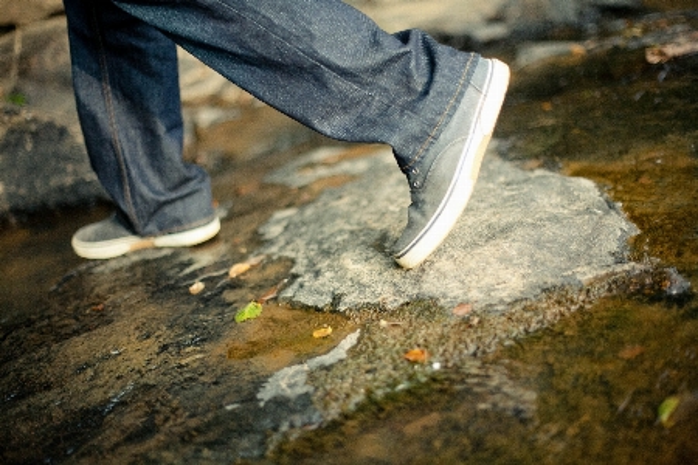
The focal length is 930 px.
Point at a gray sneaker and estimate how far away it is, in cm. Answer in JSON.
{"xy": [452, 166], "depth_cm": 115.2}
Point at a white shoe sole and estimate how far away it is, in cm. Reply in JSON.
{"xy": [463, 171], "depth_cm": 116.1}
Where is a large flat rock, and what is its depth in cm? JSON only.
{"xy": [475, 253], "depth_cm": 118.9}
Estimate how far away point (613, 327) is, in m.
1.030
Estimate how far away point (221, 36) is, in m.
1.059
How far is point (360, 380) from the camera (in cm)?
104.1
